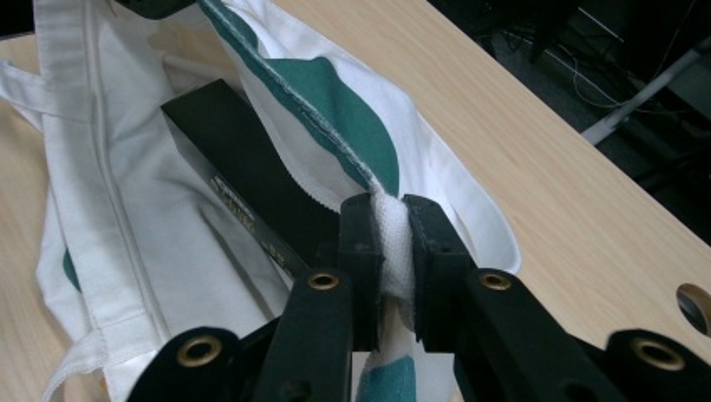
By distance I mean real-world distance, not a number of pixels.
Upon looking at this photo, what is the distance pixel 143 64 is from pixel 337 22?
0.223m

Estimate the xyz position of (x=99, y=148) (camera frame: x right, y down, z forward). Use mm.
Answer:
(-183, -38, 260)

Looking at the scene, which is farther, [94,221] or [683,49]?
[683,49]

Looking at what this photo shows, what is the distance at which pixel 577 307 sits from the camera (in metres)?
0.301

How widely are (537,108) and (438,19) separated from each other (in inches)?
6.83

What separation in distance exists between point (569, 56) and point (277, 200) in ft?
6.263

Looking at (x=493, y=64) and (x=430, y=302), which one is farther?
(x=493, y=64)

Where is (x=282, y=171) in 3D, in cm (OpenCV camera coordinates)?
(-4.6, -1.9, 23.4)

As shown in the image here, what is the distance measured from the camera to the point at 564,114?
57.22 inches

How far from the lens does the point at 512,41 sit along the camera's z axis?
1638 mm

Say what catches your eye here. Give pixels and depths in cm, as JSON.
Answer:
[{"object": "box", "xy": [243, 168], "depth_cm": 23.0}]

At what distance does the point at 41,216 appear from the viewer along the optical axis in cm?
24.3

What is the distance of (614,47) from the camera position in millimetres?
1688

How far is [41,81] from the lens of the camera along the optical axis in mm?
259

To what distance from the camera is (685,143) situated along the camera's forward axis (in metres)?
1.521

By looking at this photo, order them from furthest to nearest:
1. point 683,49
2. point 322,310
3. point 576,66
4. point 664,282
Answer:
point 576,66 → point 683,49 → point 664,282 → point 322,310

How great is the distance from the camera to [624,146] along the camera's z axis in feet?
4.673

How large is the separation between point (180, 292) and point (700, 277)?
0.457 m
